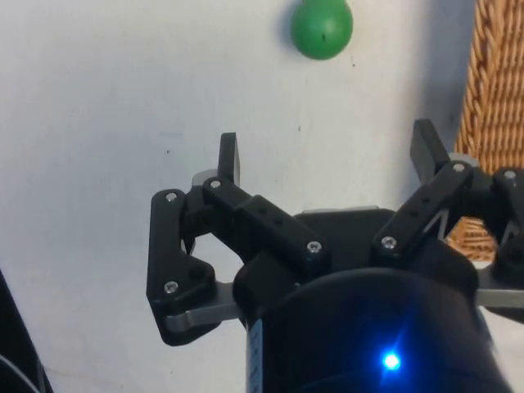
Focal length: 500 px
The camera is 37.0 cm above the table.
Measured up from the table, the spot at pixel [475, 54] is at 5.7 cm.
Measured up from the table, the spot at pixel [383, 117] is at 0.0 cm.
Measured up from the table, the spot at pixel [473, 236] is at 4.7 cm.
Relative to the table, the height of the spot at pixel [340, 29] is 4.0 cm.
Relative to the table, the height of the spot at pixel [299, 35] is 3.5 cm.
